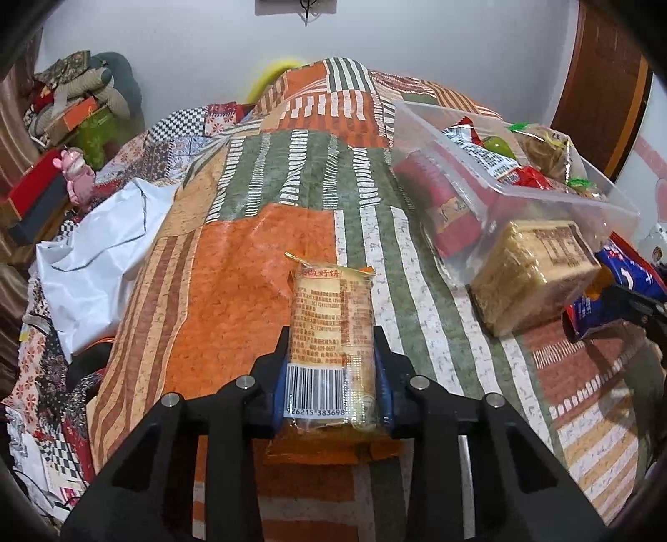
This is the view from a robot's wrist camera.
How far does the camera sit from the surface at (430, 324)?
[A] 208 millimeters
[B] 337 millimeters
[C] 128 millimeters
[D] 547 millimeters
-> C
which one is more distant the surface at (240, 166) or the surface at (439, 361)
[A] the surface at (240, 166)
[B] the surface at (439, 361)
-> A
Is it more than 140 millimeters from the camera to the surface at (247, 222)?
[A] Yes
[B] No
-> A
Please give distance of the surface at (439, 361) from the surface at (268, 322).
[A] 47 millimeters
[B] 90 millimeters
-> B
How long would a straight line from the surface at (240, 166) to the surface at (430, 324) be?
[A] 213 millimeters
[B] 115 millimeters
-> A
